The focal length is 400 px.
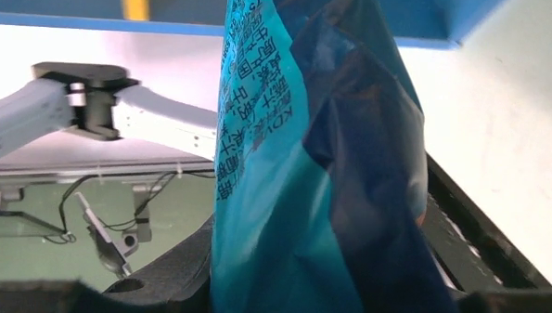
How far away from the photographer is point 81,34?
0.681 m

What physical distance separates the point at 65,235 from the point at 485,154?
0.854m

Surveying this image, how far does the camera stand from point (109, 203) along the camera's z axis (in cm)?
86.9

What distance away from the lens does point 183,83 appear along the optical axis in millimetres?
774

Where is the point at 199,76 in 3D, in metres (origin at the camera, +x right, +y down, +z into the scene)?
(-0.146, -0.153, 0.774)

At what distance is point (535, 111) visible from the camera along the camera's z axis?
279 millimetres

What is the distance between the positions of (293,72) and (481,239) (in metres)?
0.326

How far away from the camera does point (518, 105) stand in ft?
0.963

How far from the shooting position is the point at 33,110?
19.23 inches

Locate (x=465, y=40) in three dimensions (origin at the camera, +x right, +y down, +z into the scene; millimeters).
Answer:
(164, -100, 342)

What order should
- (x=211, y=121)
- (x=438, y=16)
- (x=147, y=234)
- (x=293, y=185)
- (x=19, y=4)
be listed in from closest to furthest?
1. (x=293, y=185)
2. (x=19, y=4)
3. (x=438, y=16)
4. (x=211, y=121)
5. (x=147, y=234)

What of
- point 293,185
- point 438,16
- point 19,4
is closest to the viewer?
point 293,185

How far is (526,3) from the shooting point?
11.13 inches

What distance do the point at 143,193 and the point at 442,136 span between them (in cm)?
67.3

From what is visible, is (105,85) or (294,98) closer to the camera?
(294,98)

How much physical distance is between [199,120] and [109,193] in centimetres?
44.8

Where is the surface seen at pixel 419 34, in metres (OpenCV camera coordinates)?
(0.123, -0.104, 0.339)

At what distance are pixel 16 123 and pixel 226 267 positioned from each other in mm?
504

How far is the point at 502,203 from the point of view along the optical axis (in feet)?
1.016

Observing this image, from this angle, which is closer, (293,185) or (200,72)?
(293,185)

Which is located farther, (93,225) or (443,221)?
(93,225)

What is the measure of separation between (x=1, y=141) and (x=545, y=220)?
535 millimetres

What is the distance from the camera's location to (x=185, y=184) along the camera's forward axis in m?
0.878
